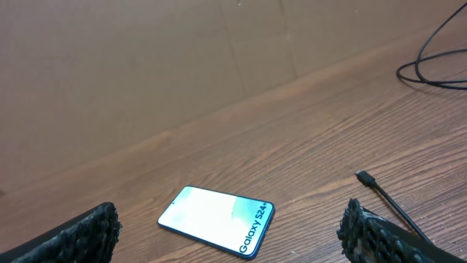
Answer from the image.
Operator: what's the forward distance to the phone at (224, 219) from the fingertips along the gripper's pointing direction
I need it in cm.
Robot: About 15.1cm
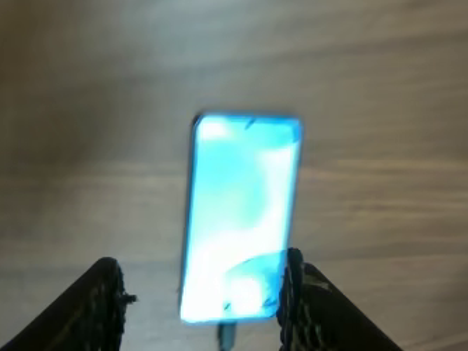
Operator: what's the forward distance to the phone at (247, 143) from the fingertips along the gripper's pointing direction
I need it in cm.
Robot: About 20.7cm
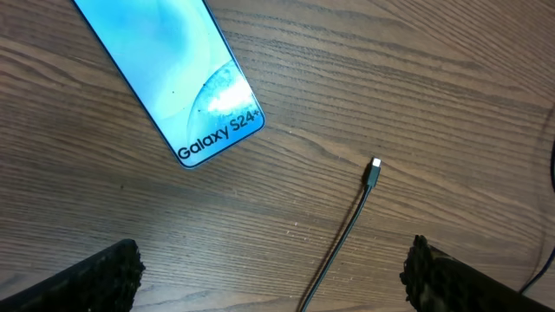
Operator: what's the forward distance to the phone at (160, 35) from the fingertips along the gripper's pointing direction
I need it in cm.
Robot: About 13.6cm
